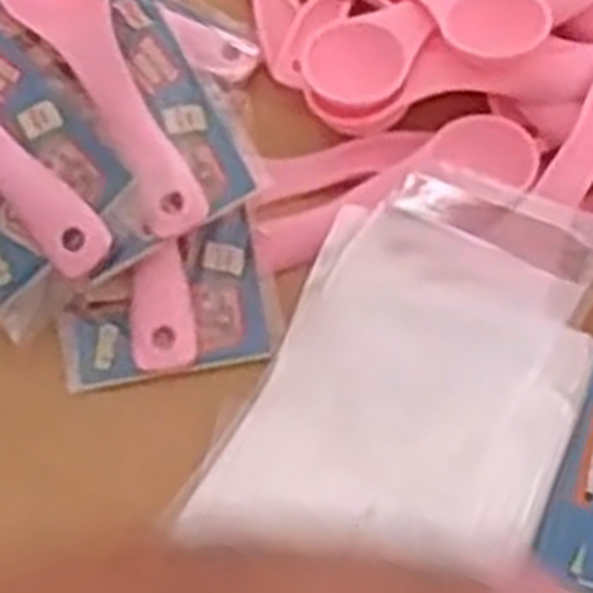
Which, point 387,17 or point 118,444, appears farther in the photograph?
point 387,17

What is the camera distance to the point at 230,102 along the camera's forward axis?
435mm

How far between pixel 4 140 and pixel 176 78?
2.31 inches

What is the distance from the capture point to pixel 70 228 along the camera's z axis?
0.41 metres

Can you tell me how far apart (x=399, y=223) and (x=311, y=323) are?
0.04 metres

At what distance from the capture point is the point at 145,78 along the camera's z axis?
0.43 meters

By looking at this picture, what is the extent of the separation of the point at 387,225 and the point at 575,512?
10.9cm

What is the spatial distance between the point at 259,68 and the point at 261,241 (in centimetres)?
7.8

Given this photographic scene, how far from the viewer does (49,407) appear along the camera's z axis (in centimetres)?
41.3

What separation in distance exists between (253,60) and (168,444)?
15.2 centimetres

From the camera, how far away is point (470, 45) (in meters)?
0.43

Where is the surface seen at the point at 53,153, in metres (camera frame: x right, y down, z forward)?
(-0.077, -0.045, 0.419)

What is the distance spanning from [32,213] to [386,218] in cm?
11.1

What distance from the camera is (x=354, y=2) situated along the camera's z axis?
47.6 centimetres

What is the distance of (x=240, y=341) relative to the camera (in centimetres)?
42.1

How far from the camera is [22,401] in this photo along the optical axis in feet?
1.35

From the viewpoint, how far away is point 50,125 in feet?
1.38

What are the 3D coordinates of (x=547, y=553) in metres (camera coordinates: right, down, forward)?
(0.067, 0.068, 0.348)

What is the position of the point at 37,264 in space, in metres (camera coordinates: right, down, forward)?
(-0.082, -0.010, 0.421)
